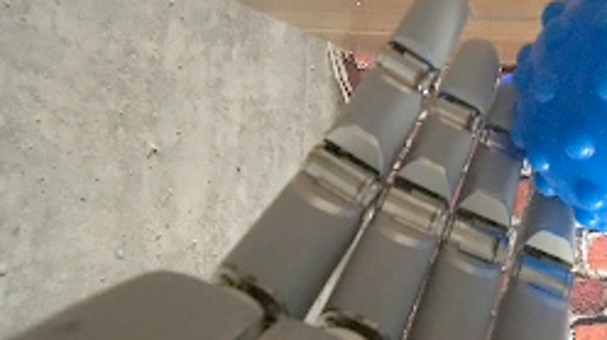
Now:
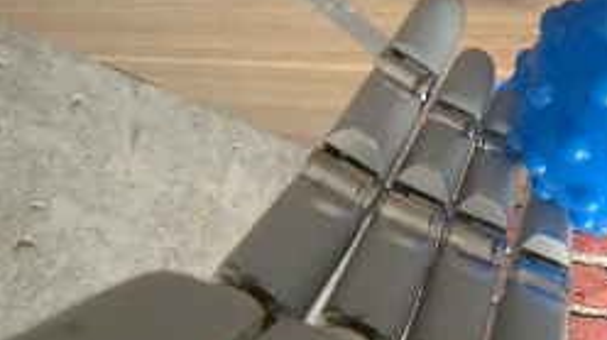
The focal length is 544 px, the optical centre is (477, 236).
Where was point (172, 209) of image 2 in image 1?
[111, 69]
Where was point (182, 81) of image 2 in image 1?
out of view
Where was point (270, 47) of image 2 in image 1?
out of view
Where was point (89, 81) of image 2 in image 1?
out of view
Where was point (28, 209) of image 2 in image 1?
out of view
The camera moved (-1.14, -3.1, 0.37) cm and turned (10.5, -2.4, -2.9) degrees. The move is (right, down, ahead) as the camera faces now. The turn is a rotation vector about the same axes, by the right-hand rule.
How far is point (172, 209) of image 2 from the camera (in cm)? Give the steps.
In image 1: (111, 69)
Lens distortion: small, but non-square pixels can throw off triangulation
Depth ≈ 42.6 cm
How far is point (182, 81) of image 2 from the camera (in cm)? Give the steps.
In image 1: out of view, so can't triangulate
Depth ≈ 37.6 cm
